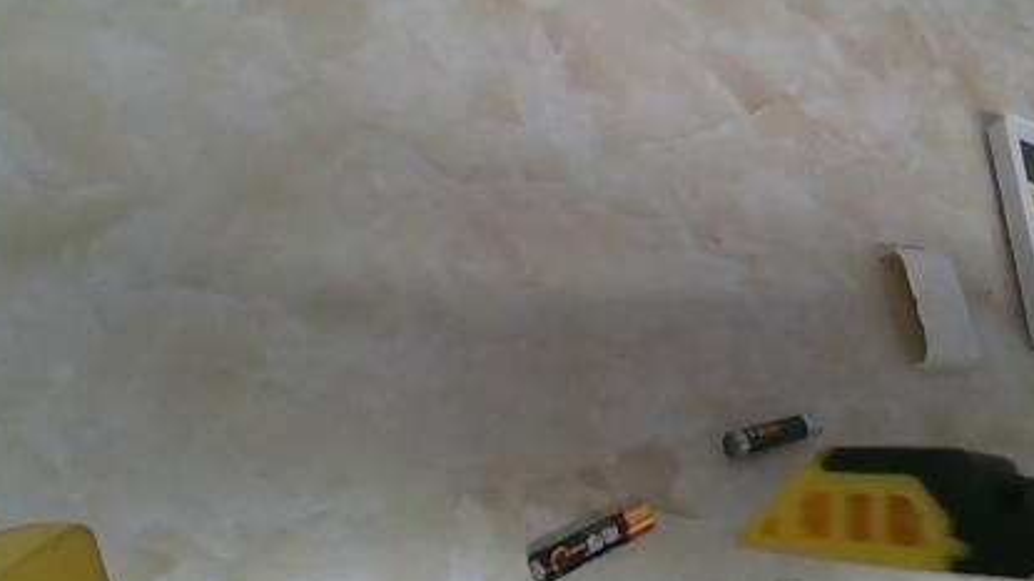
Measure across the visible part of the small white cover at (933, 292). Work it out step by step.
Real size ≈ 5.4 cm
Edges: (921, 250), (955, 367)
Apparent size = √((955 - 921)² + (367 - 250)²) = 122 px
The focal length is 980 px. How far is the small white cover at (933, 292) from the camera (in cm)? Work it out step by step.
Distance from the camera = focal length · real size / apparent size = 980 · 5.4 / 122 = 43.4 cm
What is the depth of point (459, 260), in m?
0.334
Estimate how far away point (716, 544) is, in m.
0.331
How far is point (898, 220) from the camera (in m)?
0.452
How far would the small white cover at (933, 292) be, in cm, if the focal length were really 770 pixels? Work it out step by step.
Distance from the camera = focal length · real size / apparent size = 770 · 5.4 / 122 = 34.1 cm
